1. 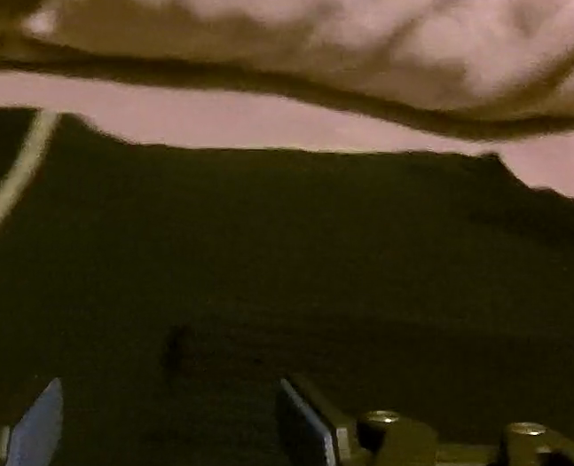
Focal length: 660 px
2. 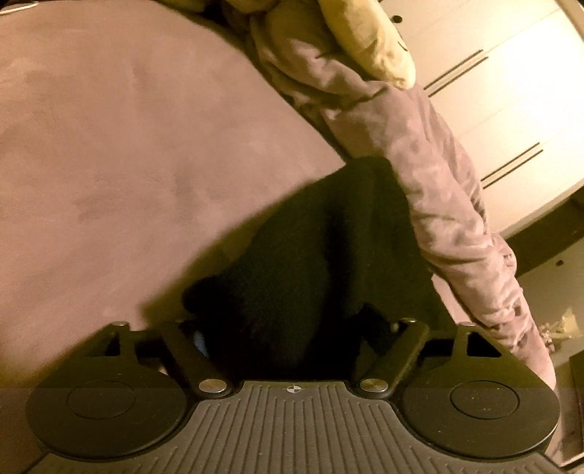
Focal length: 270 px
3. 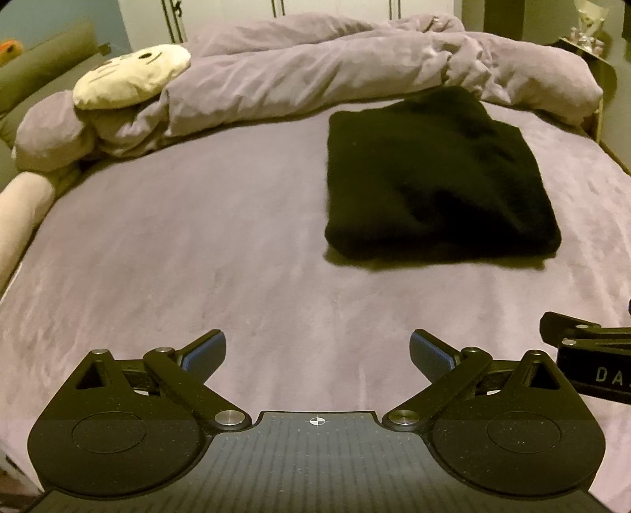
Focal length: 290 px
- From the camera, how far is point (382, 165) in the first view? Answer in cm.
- 33.7 centimeters
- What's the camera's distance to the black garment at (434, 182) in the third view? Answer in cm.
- 26.6 centimeters
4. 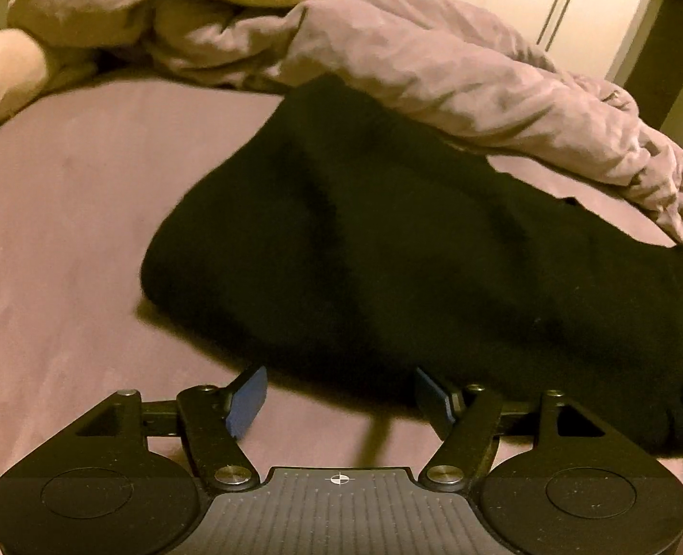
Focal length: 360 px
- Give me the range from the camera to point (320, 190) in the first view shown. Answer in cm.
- 31.0 centimeters
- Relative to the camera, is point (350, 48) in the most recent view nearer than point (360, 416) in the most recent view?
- No
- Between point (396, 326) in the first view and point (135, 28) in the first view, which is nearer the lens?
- Point (396, 326) in the first view
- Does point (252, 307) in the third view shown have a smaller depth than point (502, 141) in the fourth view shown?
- Yes
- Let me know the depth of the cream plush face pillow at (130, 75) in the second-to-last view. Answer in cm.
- 45.6 centimeters
